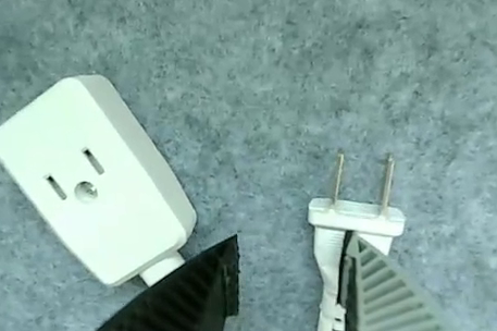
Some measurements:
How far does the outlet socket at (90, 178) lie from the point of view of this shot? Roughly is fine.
Close to 12 cm.
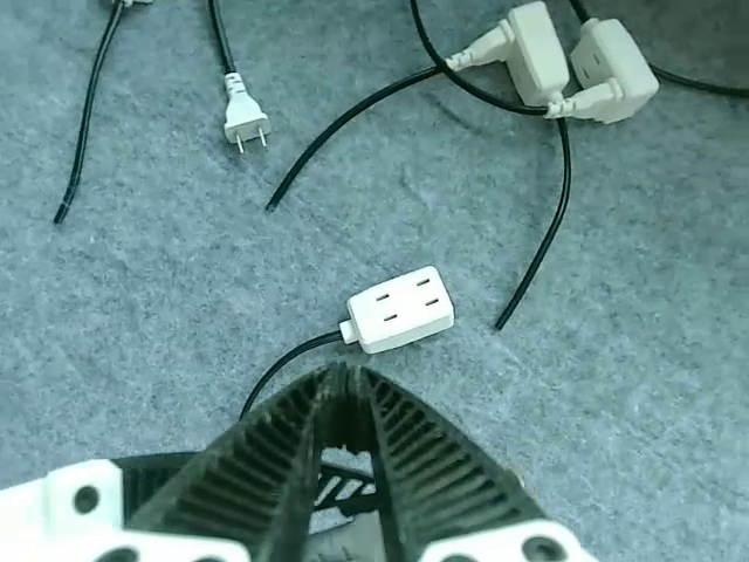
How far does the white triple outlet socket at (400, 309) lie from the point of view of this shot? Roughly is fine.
Close to 25 cm.
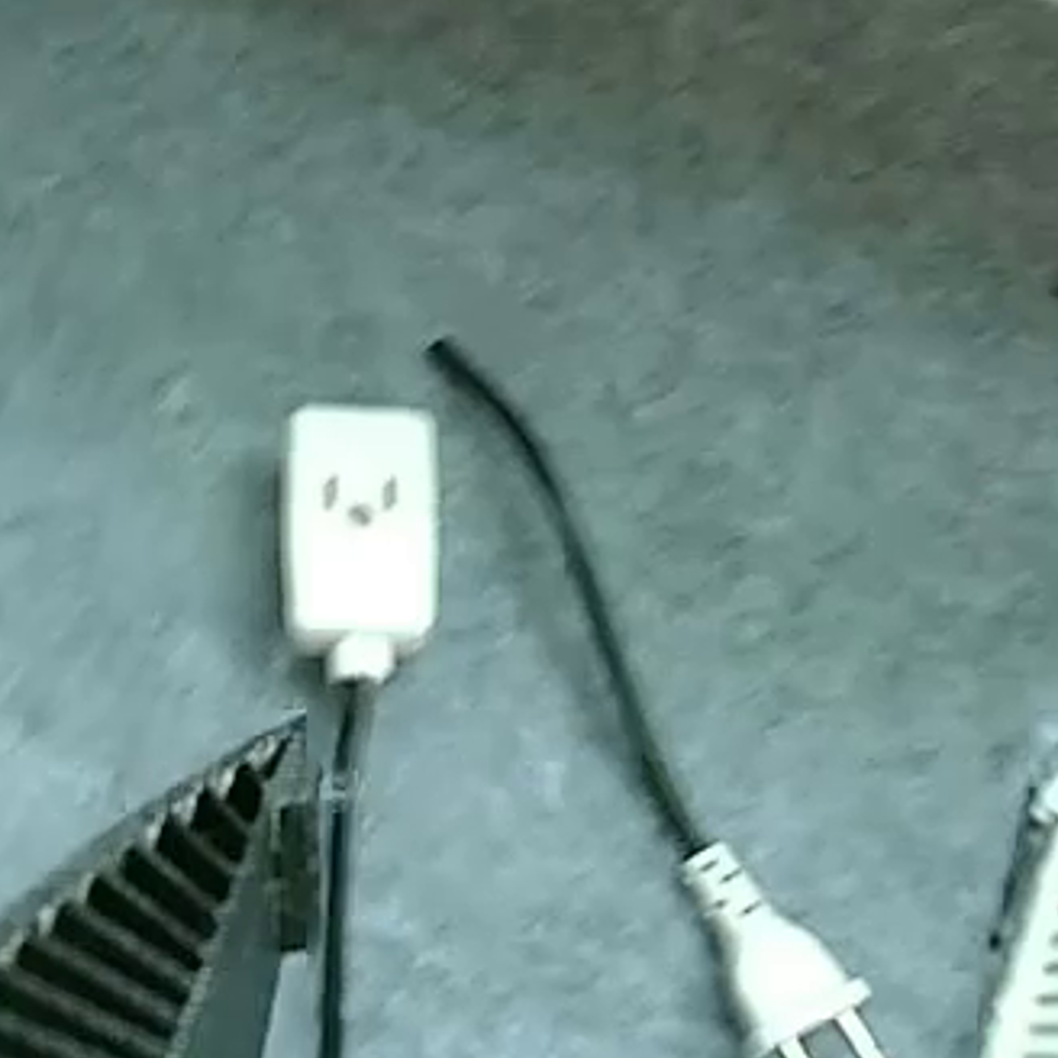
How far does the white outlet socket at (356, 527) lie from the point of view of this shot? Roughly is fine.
Close to 29 cm.
